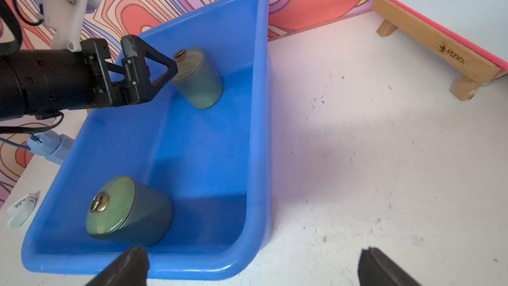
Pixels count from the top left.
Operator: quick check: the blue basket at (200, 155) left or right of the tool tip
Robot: With respect to the fingers, the blue basket at (200, 155) is located on the left.
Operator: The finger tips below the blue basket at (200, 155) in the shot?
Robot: Yes.
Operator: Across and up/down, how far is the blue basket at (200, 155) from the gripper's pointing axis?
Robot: To center the blue basket at (200, 155) on the tool axis, the gripper moves 106 millimeters to the left and 122 millimeters down.
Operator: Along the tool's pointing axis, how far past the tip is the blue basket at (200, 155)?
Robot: The approach-axis offset between the TCP and the blue basket at (200, 155) is 282 millimeters.
